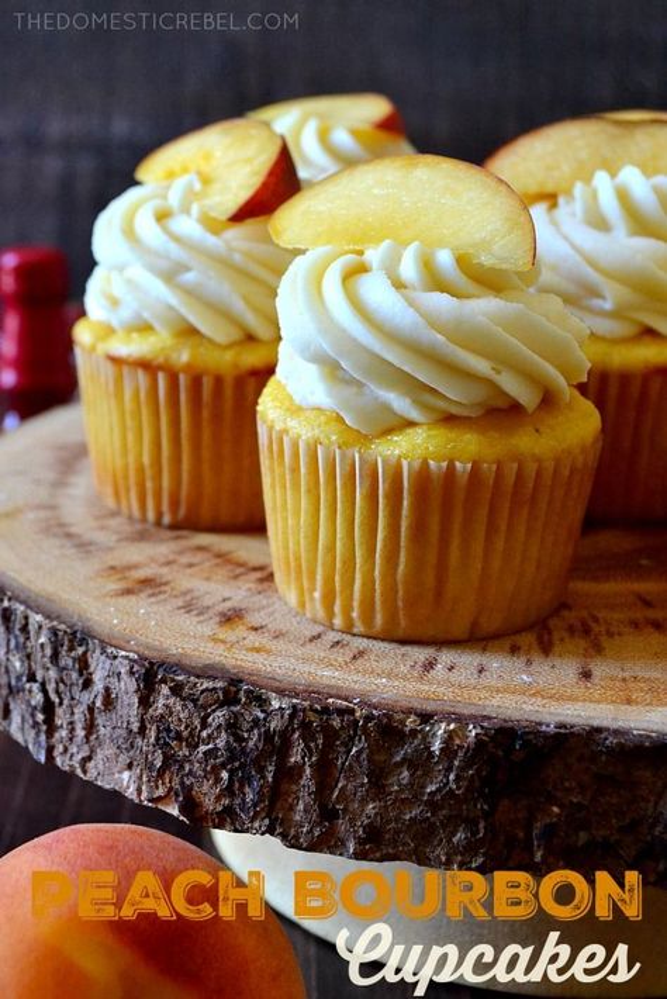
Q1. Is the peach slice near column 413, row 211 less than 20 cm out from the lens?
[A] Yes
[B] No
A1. B

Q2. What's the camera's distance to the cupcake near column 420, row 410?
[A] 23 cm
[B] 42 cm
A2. B

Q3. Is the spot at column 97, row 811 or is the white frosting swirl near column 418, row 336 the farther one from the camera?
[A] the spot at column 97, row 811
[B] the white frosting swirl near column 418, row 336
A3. A

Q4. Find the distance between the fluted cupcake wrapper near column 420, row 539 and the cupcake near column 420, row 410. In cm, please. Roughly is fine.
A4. 3 cm

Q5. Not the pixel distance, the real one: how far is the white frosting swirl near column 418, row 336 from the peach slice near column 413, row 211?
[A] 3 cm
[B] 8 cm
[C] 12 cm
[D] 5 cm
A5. A

